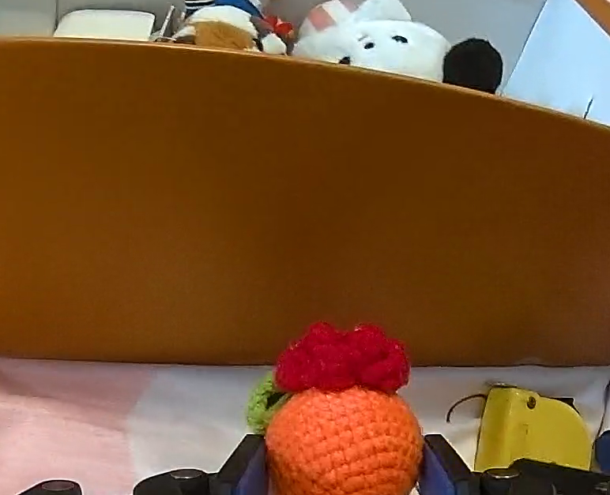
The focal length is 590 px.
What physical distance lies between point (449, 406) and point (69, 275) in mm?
140

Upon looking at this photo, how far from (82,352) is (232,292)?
5.6 cm

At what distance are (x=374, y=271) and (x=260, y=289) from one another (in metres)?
0.034

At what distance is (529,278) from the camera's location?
18.6cm

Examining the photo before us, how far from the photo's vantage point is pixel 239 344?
18.7 cm

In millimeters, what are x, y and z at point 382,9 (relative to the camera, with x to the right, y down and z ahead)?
(38, -124, 282)

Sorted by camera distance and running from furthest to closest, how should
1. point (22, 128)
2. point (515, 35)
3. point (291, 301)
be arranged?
point (515, 35) > point (291, 301) > point (22, 128)

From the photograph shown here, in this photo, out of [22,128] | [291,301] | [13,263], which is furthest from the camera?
[291,301]

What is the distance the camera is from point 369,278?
175 mm

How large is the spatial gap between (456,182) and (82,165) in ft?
0.309

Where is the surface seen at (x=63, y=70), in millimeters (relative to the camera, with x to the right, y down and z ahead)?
(-50, -37, 111)

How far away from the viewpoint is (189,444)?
0.170m

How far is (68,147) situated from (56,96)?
14 millimetres

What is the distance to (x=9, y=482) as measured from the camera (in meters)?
0.145

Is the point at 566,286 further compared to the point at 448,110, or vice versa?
the point at 566,286

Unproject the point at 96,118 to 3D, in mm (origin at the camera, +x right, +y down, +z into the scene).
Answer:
(-46, -29, 121)

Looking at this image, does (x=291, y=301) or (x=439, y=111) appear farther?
(x=291, y=301)

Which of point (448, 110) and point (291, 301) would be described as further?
point (291, 301)

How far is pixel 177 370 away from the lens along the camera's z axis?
0.188 meters

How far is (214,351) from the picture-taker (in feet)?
0.616

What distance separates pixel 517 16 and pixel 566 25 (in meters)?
0.032

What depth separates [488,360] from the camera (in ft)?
0.720

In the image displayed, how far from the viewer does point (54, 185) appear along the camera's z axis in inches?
5.18
